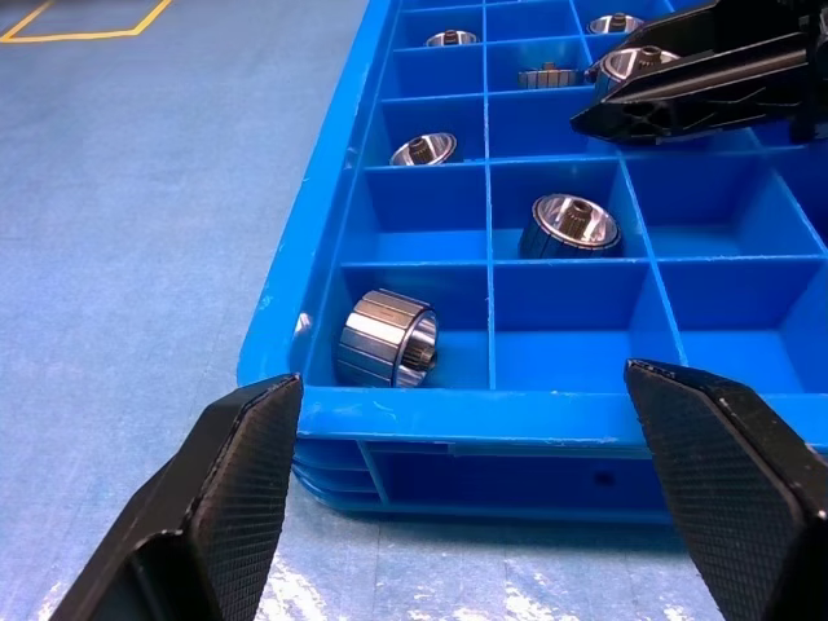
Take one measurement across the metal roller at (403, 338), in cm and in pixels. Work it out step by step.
Actual size ≈ 3.2 cm
Edges: (341, 337), (437, 340)
Apparent size = sqrt((437 - 341)^2 + (340 - 337)^2) = 96 px
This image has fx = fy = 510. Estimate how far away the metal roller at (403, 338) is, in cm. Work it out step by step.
Depth = focal length * actual size / apparent size = 510 * 3.2 / 96 = 17.0 cm
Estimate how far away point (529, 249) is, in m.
0.197
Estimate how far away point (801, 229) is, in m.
0.165
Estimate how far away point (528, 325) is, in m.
0.188
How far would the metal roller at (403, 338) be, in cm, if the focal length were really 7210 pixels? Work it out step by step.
Depth = focal length * actual size / apparent size = 7210 * 3.2 / 96 = 240.3 cm
